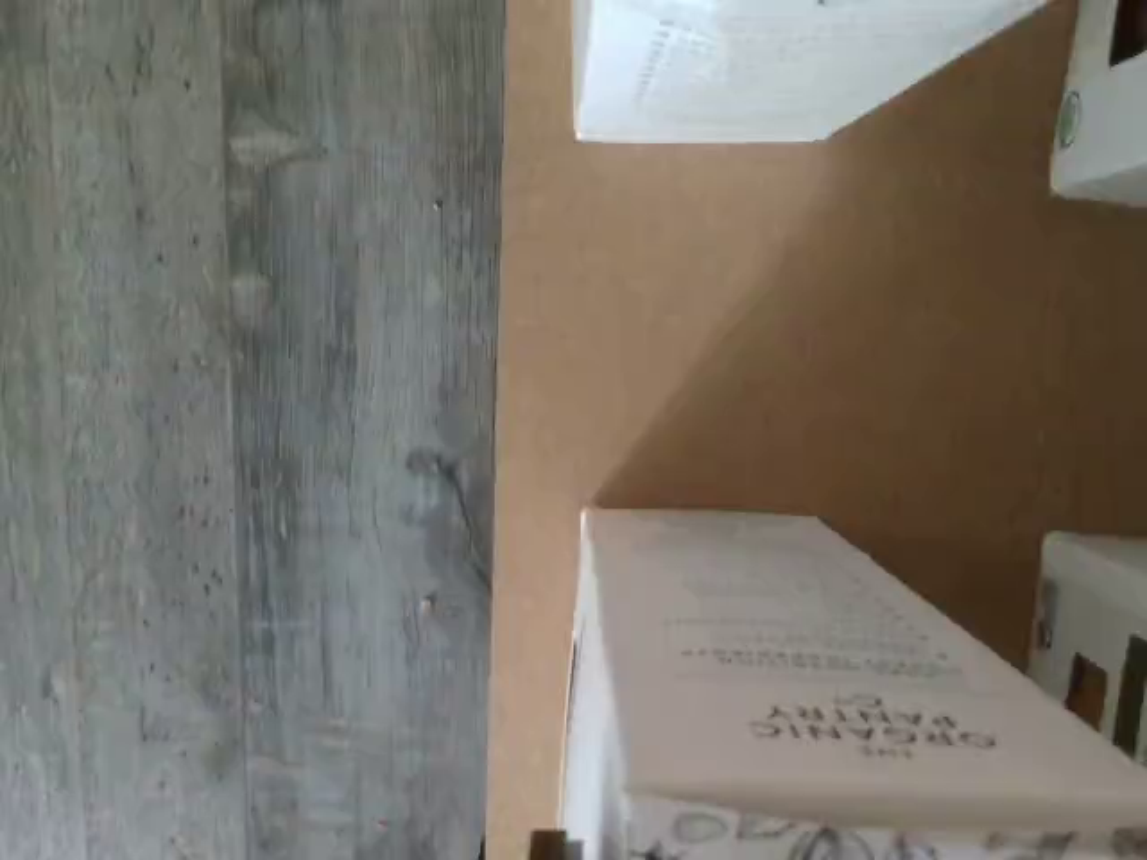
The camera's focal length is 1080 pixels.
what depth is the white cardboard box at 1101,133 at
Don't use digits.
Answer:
Twenty-six centimetres
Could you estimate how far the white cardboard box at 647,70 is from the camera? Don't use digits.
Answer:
Nineteen centimetres
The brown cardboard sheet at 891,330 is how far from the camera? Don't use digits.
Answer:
Twenty-nine centimetres
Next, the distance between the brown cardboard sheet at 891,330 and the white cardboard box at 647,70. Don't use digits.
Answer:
Thirteen centimetres
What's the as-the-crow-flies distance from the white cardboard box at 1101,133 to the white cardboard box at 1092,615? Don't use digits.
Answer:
Eleven centimetres
